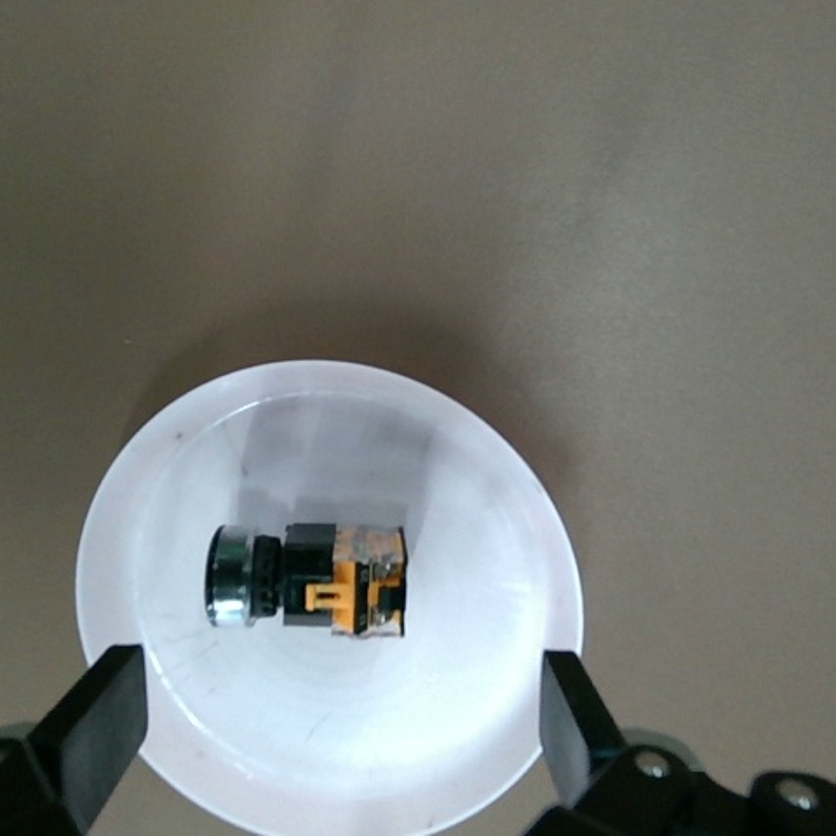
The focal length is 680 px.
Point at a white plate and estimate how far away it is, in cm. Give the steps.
Position in the image: (295, 730)
Endpoints: (77, 598), (580, 598)
Apparent size = 580 - 77 = 503 px
True size ≈ 18.4 cm
Depth = focal length * true size / apparent size = 680 * 18.4 / 503 = 24.9 cm
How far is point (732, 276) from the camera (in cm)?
22.6
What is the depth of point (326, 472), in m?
0.249
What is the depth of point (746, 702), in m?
0.251
